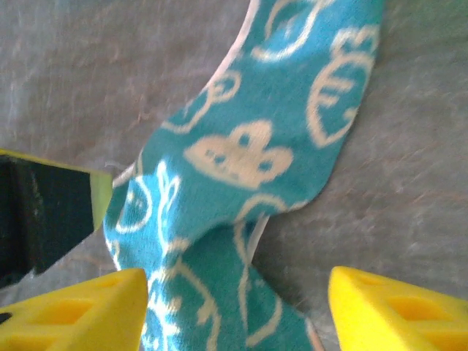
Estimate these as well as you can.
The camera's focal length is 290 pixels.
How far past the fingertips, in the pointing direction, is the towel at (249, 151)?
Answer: 0.087 m
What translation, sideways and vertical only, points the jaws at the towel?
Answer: right: 0.007 m; up: 0.011 m
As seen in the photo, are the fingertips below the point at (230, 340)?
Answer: no
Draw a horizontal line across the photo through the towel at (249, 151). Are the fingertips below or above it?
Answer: below
